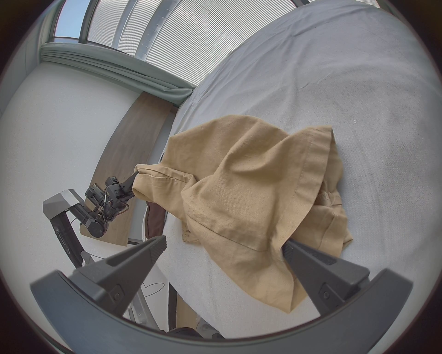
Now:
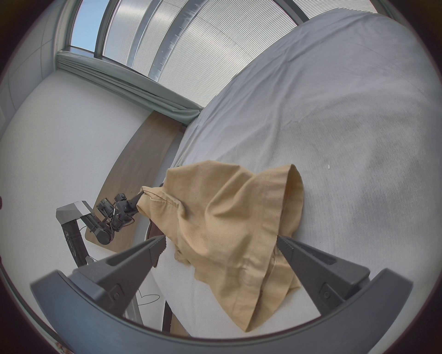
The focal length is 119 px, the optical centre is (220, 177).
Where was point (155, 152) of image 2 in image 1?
[147, 134]
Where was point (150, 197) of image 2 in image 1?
[151, 175]
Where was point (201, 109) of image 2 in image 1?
[194, 88]
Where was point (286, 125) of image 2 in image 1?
[304, 87]
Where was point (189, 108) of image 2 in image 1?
[181, 87]
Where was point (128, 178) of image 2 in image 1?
[120, 163]
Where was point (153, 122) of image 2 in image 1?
[143, 103]
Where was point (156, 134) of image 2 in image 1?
[147, 116]
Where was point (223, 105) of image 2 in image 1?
[221, 79]
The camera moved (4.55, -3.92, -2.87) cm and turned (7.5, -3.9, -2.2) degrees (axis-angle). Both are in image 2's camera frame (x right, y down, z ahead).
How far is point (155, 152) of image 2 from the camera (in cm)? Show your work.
Match in image 1: (147, 134)
Lens distortion: too large to triangulate
Depth by eye ≈ 109.9 cm
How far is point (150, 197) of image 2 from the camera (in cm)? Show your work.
Match in image 1: (151, 175)
Lens distortion: too large to triangulate
Depth by eye ≈ 29.4 cm
